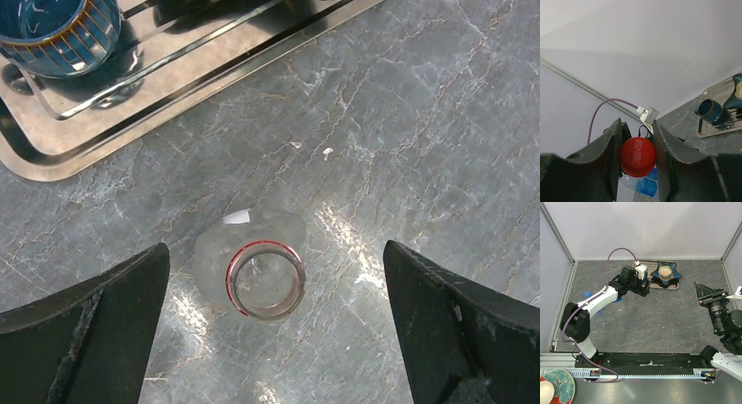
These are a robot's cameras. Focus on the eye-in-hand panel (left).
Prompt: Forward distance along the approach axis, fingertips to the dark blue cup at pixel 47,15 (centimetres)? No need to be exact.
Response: 17 centimetres along the approach axis.

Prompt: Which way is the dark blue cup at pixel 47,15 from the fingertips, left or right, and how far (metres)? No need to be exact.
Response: Approximately 0.15 metres to the left.

